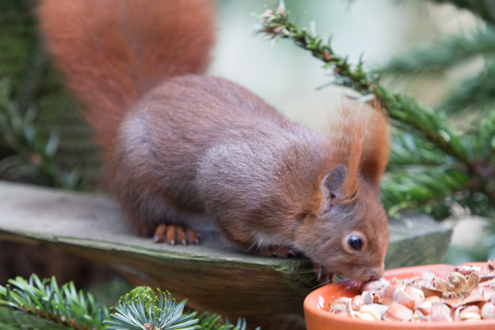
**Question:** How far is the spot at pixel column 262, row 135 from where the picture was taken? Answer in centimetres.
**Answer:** 54.9cm

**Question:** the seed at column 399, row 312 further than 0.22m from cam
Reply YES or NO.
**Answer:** YES

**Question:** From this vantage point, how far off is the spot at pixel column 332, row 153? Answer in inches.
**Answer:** 20.1in

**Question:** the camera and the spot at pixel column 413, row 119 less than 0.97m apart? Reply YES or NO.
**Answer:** YES

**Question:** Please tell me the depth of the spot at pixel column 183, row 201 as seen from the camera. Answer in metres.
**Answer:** 0.592m

